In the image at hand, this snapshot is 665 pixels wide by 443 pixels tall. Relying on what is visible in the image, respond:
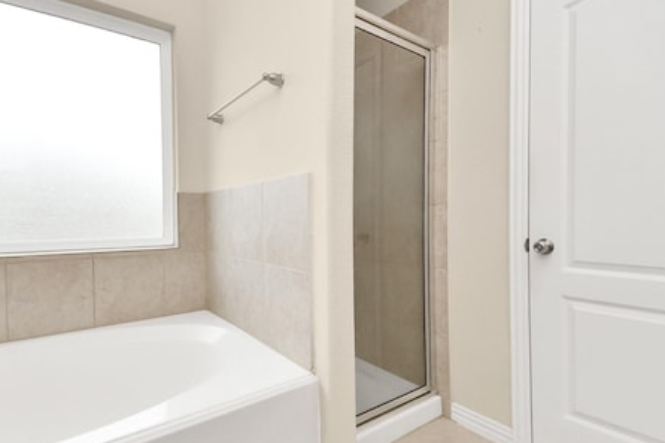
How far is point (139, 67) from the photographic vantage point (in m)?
1.76

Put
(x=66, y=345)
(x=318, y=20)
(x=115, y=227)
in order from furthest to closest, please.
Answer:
1. (x=115, y=227)
2. (x=66, y=345)
3. (x=318, y=20)

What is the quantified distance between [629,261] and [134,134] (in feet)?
6.95

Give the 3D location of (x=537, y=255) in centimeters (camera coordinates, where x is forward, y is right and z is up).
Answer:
(154, 80, -14)

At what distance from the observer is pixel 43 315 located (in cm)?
141

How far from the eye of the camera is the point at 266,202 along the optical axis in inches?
54.6

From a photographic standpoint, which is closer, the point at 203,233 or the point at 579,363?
the point at 579,363

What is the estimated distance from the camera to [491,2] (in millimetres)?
1672

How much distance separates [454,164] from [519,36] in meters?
0.56

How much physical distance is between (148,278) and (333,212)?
44.7 inches

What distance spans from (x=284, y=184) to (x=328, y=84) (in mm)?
369

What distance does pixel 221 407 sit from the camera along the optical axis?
0.93 metres

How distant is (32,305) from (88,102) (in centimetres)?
95

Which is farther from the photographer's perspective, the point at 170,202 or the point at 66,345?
the point at 170,202

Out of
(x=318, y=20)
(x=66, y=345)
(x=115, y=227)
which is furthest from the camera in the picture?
(x=115, y=227)

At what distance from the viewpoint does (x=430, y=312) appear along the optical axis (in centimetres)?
191

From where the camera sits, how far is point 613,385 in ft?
4.50

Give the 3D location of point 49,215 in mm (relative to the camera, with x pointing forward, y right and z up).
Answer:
(1488, -1272, 28)

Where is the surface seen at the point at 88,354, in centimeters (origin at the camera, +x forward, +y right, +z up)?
(139, -102, -55)

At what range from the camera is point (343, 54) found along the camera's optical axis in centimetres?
113

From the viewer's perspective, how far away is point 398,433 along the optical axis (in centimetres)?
165

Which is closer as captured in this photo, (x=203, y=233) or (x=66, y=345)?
(x=66, y=345)

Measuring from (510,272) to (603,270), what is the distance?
301mm
